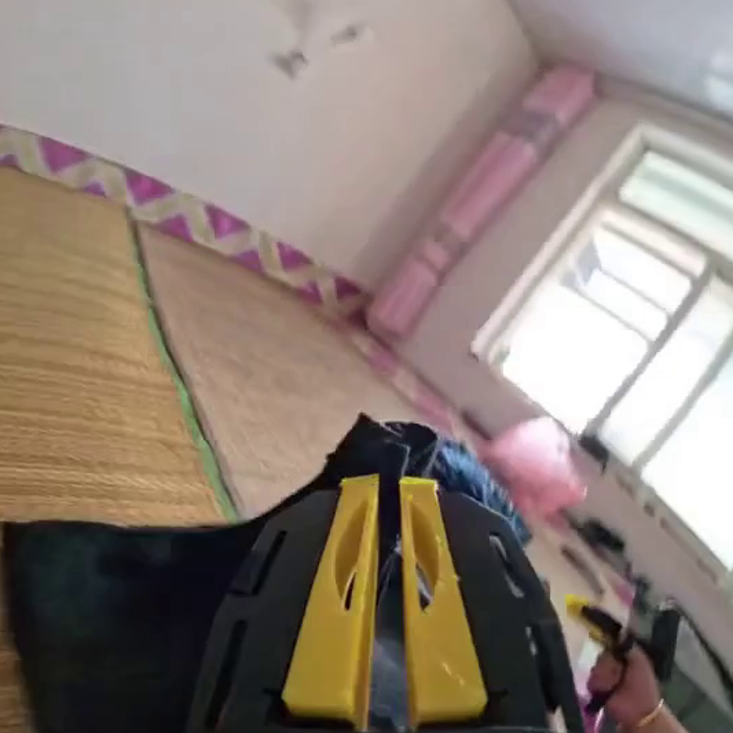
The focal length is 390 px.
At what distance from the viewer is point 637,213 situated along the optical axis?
177.8 centimetres

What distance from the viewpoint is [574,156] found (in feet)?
6.619

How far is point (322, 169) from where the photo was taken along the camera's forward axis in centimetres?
197.9

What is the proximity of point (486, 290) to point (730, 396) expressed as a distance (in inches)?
55.12

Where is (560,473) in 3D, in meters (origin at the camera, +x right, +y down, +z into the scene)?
(0.672, 0.343, 1.195)

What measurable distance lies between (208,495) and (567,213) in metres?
2.267

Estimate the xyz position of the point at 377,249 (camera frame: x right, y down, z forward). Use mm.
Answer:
(61, -730, 2415)

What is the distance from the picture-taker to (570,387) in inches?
72.74

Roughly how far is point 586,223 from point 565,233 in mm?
159

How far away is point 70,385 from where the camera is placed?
402 mm

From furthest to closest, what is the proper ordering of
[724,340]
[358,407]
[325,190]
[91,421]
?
1. [325,190]
2. [724,340]
3. [358,407]
4. [91,421]

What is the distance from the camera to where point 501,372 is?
199.6 cm

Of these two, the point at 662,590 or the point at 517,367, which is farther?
the point at 517,367

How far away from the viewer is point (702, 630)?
104.3 centimetres

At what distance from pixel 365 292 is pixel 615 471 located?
178.7 centimetres

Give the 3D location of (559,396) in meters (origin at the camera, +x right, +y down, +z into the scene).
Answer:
(0.994, 0.119, 1.865)

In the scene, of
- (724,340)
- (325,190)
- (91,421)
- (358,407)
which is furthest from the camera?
(325,190)

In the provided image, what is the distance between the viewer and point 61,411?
356 mm

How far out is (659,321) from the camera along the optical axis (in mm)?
1660

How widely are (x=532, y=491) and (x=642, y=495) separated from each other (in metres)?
0.797

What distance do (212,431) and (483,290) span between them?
75.89 inches

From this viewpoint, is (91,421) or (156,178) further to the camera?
(156,178)

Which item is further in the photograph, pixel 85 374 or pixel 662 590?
pixel 662 590
